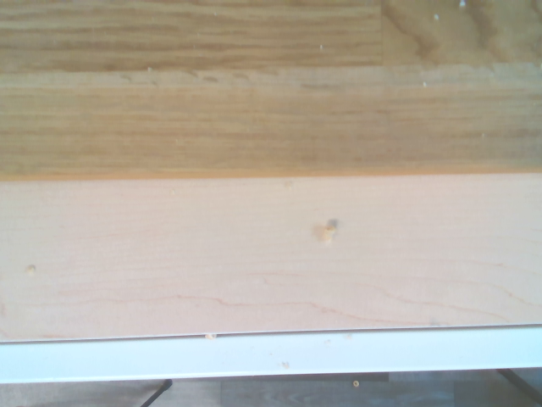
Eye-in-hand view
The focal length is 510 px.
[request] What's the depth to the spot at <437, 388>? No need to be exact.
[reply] Roughly 68 centimetres from the viewpoint.
